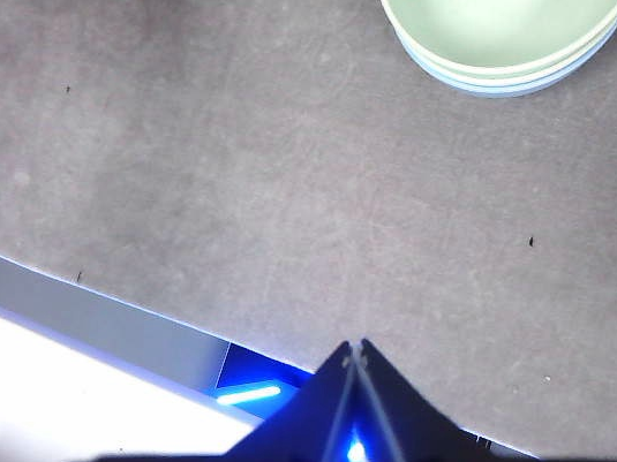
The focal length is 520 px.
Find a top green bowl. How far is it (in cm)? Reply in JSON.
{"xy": [474, 25], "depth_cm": 34.4}
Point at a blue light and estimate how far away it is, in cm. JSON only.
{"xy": [355, 454], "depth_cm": 12.1}
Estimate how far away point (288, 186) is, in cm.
38.1
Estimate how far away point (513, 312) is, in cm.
33.5
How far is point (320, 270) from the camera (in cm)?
37.1
